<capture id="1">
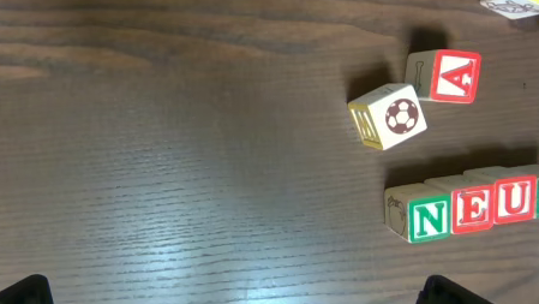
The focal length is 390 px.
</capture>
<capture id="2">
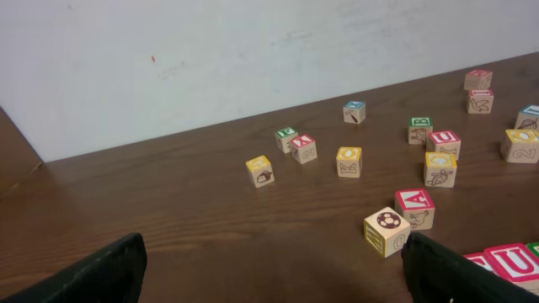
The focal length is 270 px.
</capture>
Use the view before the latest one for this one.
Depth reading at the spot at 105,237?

24.2cm

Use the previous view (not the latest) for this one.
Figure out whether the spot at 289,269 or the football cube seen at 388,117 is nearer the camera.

the football cube seen at 388,117

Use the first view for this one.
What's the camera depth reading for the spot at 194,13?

23.4cm

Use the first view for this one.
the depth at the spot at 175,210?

25.0cm

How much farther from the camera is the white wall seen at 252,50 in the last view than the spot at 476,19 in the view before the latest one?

27.5cm

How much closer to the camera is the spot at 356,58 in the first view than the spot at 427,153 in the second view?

7.0cm

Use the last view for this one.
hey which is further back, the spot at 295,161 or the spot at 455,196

the spot at 295,161

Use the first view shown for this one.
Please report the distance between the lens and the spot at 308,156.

26.5cm

